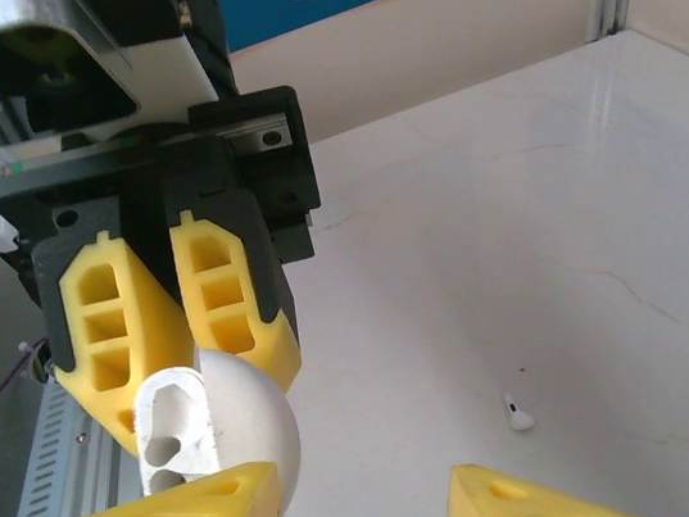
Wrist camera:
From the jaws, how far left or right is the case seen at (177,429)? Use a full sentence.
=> The off-center distance of the case seen at (177,429) from the gripper centerline is 4.5 cm left.
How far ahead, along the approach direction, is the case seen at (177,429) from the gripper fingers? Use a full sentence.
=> Along where the gripper points, the separation between its tips and the case seen at (177,429) is 2.6 cm.
